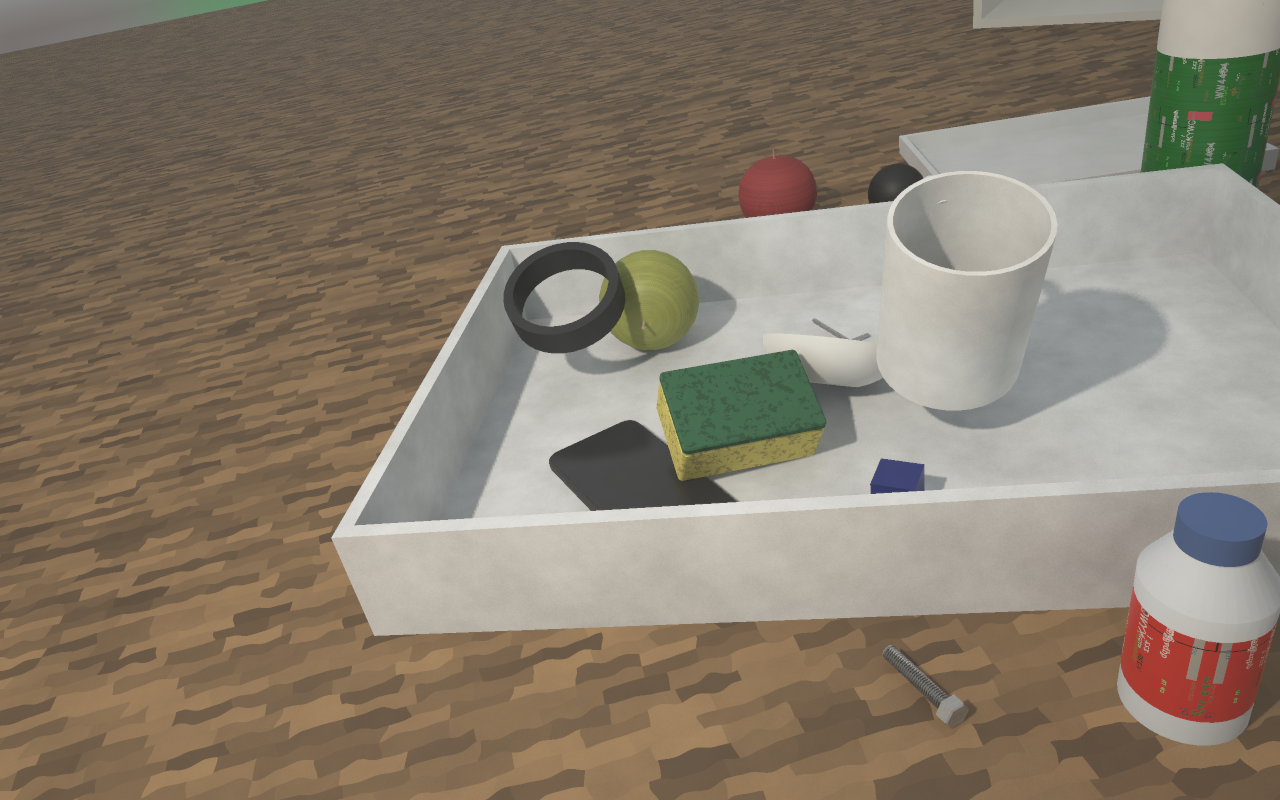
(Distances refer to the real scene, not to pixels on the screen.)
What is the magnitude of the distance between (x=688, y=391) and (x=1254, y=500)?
30.4cm

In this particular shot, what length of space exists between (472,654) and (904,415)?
328 mm

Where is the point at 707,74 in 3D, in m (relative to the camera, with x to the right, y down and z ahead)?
(0.118, -0.571, 1.594)

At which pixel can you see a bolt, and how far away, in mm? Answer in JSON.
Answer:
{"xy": [944, 703], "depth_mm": 414}

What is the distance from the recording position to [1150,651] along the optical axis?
382 mm

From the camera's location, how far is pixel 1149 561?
1.240 ft

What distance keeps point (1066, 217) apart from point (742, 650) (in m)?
0.493

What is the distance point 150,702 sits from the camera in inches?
20.23

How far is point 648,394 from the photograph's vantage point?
70.5 centimetres

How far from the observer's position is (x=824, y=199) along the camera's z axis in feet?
3.283

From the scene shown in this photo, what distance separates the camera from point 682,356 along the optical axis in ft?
2.451

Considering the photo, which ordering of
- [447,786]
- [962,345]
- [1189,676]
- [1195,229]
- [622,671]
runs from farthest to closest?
[1195,229] → [962,345] → [622,671] → [447,786] → [1189,676]

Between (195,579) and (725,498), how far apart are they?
13.98 inches

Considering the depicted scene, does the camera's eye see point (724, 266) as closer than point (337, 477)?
No

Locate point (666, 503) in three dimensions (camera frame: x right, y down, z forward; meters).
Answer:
(0.017, 0.065, 0.573)

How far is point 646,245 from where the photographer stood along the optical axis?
2.629ft

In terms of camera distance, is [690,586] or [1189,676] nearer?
[1189,676]

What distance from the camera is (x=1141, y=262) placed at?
0.756 m
